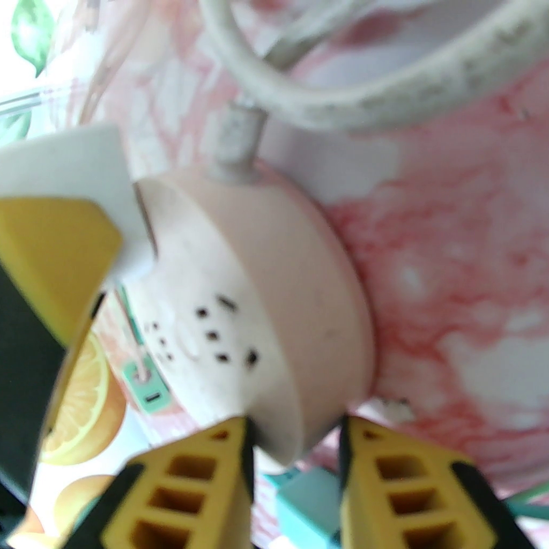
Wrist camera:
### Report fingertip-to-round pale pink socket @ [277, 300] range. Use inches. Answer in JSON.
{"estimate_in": 1.8}

